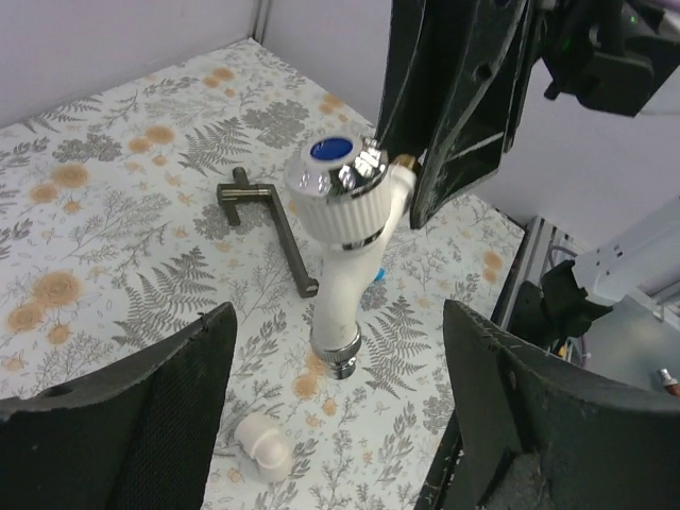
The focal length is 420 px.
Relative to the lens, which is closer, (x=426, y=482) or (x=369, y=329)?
(x=426, y=482)

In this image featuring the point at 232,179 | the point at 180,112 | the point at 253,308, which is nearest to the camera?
the point at 253,308

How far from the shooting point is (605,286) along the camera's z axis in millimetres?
526

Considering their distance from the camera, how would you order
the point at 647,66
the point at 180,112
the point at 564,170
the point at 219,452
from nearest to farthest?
the point at 647,66
the point at 219,452
the point at 180,112
the point at 564,170

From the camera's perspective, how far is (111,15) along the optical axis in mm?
596

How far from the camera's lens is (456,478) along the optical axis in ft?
1.619

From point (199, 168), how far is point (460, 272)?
0.450 metres

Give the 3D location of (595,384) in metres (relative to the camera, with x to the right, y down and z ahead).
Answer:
(0.052, 0.027, 0.086)

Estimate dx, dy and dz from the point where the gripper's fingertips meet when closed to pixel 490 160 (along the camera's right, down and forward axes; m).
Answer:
(0.087, -0.076, 0.097)

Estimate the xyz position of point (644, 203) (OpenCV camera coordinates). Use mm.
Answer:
(555, -98, 767)

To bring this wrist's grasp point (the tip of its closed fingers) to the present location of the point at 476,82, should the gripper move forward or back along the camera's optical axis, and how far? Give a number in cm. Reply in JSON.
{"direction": "forward", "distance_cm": 5.4}

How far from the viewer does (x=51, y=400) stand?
0.217ft

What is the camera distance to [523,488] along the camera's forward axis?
0.086 m

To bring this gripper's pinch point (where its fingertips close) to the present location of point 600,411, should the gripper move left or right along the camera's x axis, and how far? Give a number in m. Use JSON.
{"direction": "right", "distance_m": 0.041}

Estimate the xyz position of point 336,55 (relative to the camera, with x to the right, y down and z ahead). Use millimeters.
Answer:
(-21, -418, 865)

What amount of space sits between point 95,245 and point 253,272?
7.60 inches

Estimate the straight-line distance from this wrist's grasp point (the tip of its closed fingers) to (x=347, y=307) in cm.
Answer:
2.8

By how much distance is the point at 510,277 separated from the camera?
0.739m

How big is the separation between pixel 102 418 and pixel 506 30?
0.707 feet

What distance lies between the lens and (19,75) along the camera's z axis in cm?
53.7

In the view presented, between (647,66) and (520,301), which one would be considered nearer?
(647,66)

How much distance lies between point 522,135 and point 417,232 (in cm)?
29.5

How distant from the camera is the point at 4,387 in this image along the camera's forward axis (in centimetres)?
39.3

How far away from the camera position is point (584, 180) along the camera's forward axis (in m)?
0.790

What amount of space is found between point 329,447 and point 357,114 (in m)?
0.642

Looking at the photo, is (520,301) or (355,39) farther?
(355,39)

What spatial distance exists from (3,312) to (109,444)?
0.484 metres
